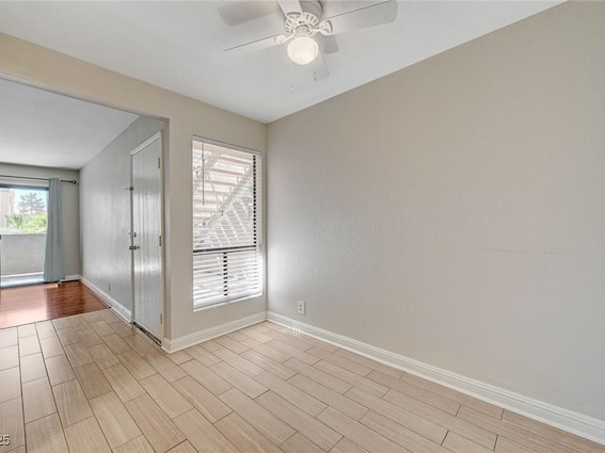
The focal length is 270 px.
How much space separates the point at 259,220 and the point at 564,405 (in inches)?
117

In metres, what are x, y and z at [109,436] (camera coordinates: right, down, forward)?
(-1.15, 1.25, 1.55)

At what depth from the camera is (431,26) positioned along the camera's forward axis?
71.6 inches

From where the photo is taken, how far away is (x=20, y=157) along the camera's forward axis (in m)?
4.88

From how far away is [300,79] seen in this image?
242cm

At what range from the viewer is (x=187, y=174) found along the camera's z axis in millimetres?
2718

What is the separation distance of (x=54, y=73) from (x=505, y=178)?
10.8 ft

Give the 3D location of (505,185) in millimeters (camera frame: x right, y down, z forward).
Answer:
(1348, -270, 1865)

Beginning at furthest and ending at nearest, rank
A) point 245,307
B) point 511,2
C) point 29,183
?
point 29,183 → point 245,307 → point 511,2

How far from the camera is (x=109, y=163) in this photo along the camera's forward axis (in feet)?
13.9

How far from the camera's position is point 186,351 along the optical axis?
2601mm

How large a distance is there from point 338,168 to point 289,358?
6.19ft

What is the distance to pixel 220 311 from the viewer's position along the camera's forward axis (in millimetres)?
2999

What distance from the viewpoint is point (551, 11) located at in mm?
1706

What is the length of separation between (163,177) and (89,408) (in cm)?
195

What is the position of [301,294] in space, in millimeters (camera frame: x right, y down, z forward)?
(-19, 779, 3084)

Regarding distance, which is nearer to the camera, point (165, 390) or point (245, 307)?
point (165, 390)

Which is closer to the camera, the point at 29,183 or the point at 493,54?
the point at 493,54

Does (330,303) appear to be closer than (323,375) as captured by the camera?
No

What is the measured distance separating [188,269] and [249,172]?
1366 millimetres

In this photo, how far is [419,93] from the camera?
2.22m

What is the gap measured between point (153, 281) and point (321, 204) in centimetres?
202

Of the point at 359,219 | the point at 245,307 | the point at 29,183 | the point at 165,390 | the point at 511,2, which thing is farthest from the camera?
the point at 29,183
